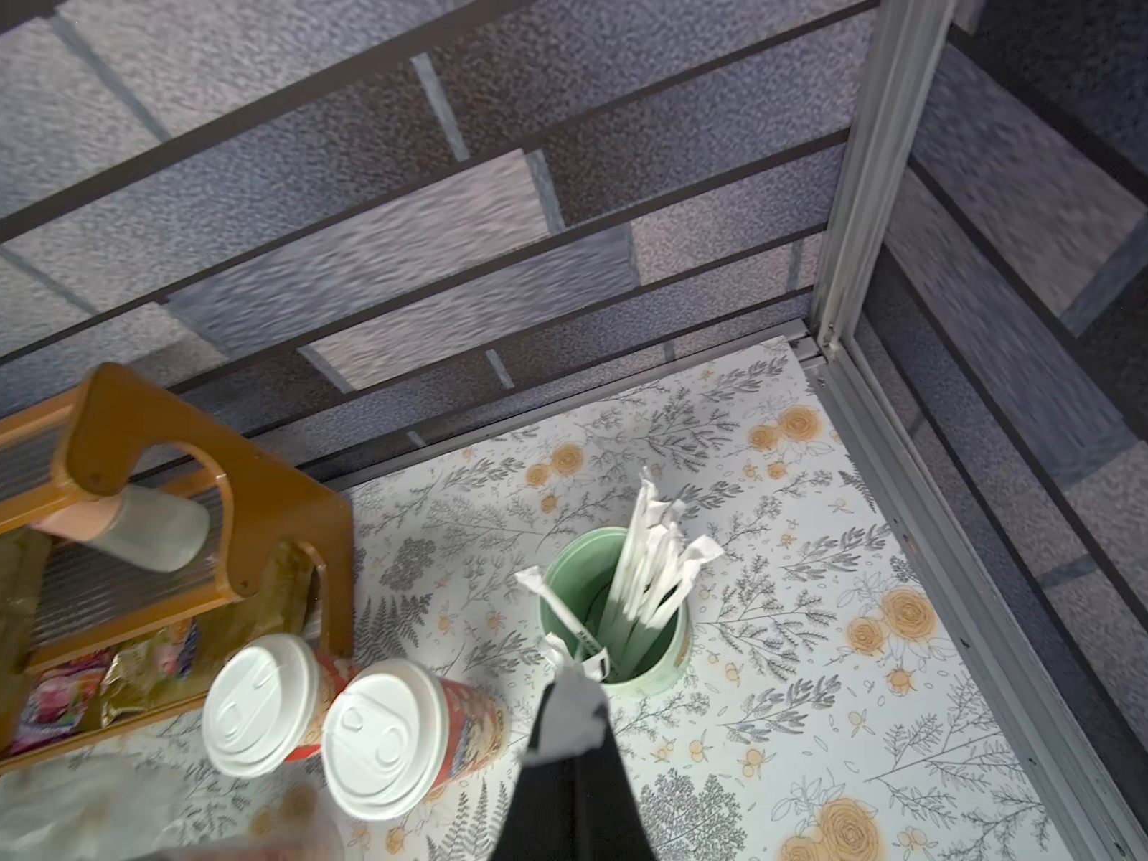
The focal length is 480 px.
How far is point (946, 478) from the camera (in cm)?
48.1
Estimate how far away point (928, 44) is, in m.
0.34
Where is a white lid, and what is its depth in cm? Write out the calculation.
Location: (388, 715)
Endpoints: (324, 740), (447, 740)
Size in the image = 447 − 324 = 123 px
True size ≈ 8.5 cm
Distance from the camera = focal length × true size / size in the image = 480 × 8.5 / 123 = 33.2 cm
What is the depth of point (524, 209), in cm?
43.7
